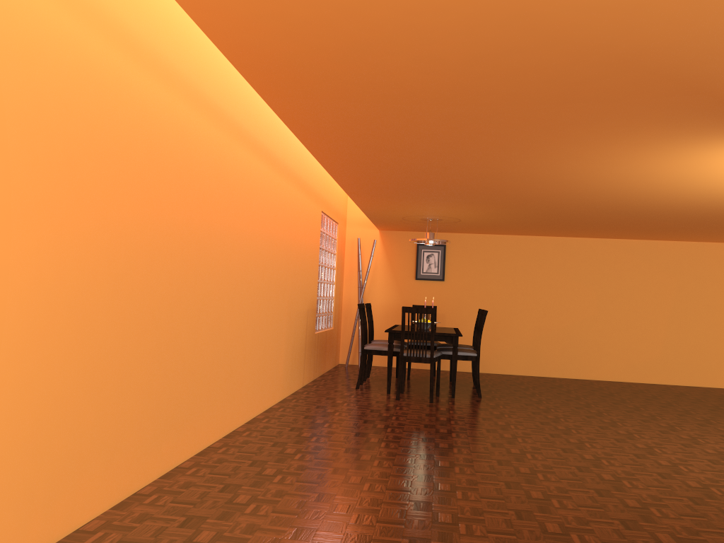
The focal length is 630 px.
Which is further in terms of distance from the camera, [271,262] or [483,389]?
[483,389]

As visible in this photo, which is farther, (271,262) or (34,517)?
(271,262)

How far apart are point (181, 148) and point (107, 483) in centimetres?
150

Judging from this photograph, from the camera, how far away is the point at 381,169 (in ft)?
13.6

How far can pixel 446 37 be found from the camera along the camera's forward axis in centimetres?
201

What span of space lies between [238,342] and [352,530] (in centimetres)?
181

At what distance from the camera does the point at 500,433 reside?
13.7 ft

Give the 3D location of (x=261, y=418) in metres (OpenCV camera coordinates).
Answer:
(-0.69, 1.01, 4.30)

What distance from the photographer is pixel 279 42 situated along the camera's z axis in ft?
6.97

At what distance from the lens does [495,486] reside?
2.97 meters

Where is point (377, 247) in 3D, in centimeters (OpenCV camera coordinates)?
(19, -30, 795)

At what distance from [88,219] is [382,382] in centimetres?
459

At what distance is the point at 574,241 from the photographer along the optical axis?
25.1 feet

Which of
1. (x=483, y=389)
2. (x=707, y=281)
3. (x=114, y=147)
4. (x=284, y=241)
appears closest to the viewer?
(x=114, y=147)

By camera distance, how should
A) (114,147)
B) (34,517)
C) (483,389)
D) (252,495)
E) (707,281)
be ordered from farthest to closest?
(707,281) > (483,389) > (252,495) > (114,147) > (34,517)

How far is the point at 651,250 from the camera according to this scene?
754 centimetres

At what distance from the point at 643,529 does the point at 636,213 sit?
360 centimetres

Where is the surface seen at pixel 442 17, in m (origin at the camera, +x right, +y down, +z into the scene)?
(0.24, -0.76, 1.87)

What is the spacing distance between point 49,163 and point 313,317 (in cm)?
433

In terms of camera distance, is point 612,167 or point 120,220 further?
point 612,167

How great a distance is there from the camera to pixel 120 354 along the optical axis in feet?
8.07

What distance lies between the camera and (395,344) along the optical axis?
6.10 meters

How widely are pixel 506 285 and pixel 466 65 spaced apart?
5734 millimetres
